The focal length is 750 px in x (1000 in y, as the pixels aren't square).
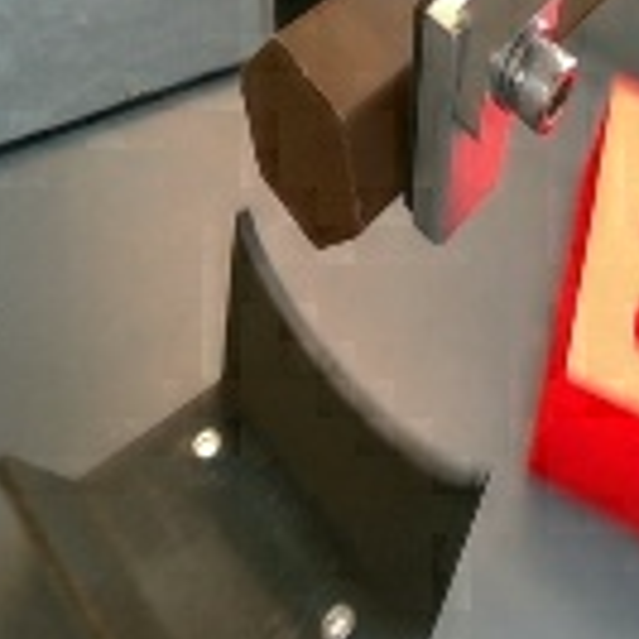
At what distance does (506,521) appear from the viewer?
321 millimetres

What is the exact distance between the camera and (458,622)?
0.949 feet

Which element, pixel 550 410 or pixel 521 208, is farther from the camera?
pixel 521 208

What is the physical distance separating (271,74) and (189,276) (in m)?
0.25

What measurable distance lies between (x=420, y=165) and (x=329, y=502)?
0.18 m

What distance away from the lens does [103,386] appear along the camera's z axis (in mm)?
325

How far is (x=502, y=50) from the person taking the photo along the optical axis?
109mm

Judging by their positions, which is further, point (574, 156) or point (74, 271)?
point (574, 156)

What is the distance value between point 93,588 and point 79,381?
0.10m

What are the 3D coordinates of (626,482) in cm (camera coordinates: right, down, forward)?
(13.1, 5.2, 31.8)

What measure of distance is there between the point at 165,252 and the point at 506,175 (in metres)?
0.22

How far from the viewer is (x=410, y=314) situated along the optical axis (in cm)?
38.5

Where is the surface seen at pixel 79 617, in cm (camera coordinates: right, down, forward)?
(-7.1, 6.6, 22.7)

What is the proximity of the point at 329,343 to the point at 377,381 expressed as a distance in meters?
0.03

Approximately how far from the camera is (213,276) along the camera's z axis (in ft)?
1.23

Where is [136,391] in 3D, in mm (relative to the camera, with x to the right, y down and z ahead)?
(-78, 23, 326)

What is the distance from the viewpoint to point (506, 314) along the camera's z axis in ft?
1.31

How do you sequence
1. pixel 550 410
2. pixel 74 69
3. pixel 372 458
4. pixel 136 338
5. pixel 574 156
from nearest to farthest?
pixel 372 458 → pixel 550 410 → pixel 136 338 → pixel 74 69 → pixel 574 156

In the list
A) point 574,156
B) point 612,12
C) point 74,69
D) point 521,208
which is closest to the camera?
point 74,69

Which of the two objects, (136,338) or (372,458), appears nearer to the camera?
(372,458)

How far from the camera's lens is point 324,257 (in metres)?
0.40

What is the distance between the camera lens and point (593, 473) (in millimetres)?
322

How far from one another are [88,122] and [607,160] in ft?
0.96
